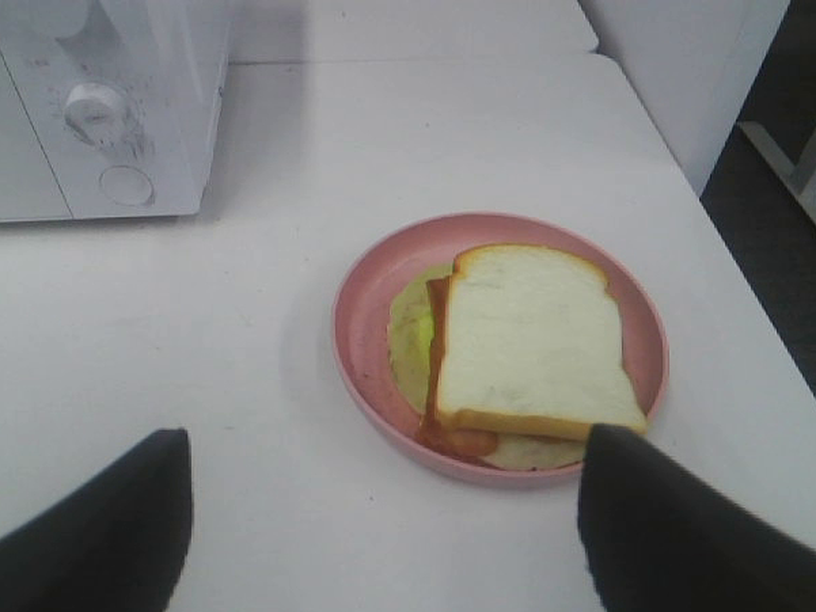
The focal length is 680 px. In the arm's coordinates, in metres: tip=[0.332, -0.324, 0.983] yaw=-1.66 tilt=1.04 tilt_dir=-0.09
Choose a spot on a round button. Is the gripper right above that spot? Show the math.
Round button: pixel (125, 183)
Where the gripper would land: below the picture
Error right in the picture: about -0.177 m
Error up in the picture: about 0.318 m
Picture right, in the arm's axes = (cos(yaw), sin(yaw)) = (cos(-1.66), sin(-1.66)) = (-0.089, -0.996)
Picture up, in the arm's axes = (-sin(yaw), cos(yaw)) = (0.996, -0.089)
Move = error right * picture right + error up * picture up = -0.177 * (-0.089, -0.996) + 0.318 * (0.996, -0.089) = (0.332, 0.148) m
New position = tip + move = (0.332, -0.324) + (0.332, 0.148) = (0.664, -0.176) m
Length of the move = sqrt(0.332^2 + 0.148^2) = 0.363 m
Lined up (within 0.02 m)? 0.363 >= 0.02, so no
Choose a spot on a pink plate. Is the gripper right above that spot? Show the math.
Pink plate: pixel (428, 243)
Where the gripper would land: below the picture
Error right in the picture: about 0.040 m
Error up in the picture: about 0.287 m
Picture right, in the arm's axes = (cos(yaw), sin(yaw)) = (cos(-1.66), sin(-1.66)) = (-0.089, -0.996)
Picture up, in the arm's axes = (-sin(yaw), cos(yaw)) = (0.996, -0.089)
Move = error right * picture right + error up * picture up = 0.040 * (-0.089, -0.996) + 0.287 * (0.996, -0.089) = (0.282, -0.065) m
New position = tip + move = (0.332, -0.324) + (0.282, -0.065) = (0.614, -0.389) m
Length of the move = sqrt(0.282^2 + (-0.065)^2) = 0.289 m
Lined up (within 0.02 m)? 0.289 >= 0.02, so no
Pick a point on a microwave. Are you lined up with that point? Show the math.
Microwave: pixel (86, 101)
Where the gripper would land: below the picture
Error right in the picture: about -0.177 m
Error up in the picture: about 0.307 m
Picture right, in the arm's axes = (cos(yaw), sin(yaw)) = (cos(-1.66), sin(-1.66)) = (-0.089, -0.996)
Picture up, in the arm's axes = (-sin(yaw), cos(yaw)) = (0.996, -0.089)
Move = error right * picture right + error up * picture up = -0.177 * (-0.089, -0.996) + 0.307 * (0.996, -0.089) = (0.322, 0.149) m
New position = tip + move = (0.332, -0.324) + (0.322, 0.149) = (0.654, -0.175) m
Length of the move = sqrt(0.322^2 + 0.149^2) = 0.355 m
Lined up (within 0.02 m)? 0.355 >= 0.02, so no
